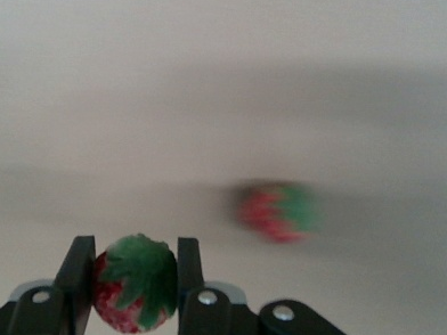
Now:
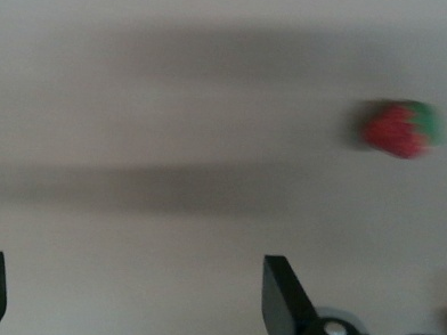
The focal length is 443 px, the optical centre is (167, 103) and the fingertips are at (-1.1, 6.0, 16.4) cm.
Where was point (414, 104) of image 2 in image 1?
[290, 186]
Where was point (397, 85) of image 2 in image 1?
[280, 165]
